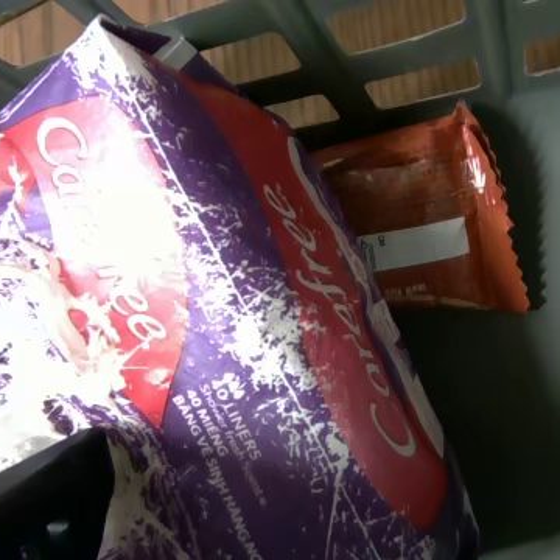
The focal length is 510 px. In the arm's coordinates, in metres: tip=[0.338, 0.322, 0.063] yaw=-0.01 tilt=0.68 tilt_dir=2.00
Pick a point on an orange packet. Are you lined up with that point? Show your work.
Orange packet: at (413, 178)
Going straight down, the gripper lands at: (348, 459)
Gap right in the picture: about 0.007 m
Gap up in the picture: about 0.062 m
Picture right, in the arm's axes = (cos(yaw), sin(yaw)) = (cos(-0.01), sin(-0.01)) = (1.000, -0.010)
Picture up, in the arm's axes = (-sin(yaw), cos(yaw)) = (0.010, 1.000)
Move = gap right * picture right + gap up * picture up = 0.007 * (1.000, -0.010) + 0.062 * (0.010, 1.000) = (0.008, 0.062) m
Goal = tip + move = (0.338, 0.322) + (0.008, 0.062) = (0.346, 0.384) m
Distance to move = sqrt(0.008^2 + 0.062^2) = 0.063 m
Lined up (within 0.02 m)? 0.063 >= 0.02, so no
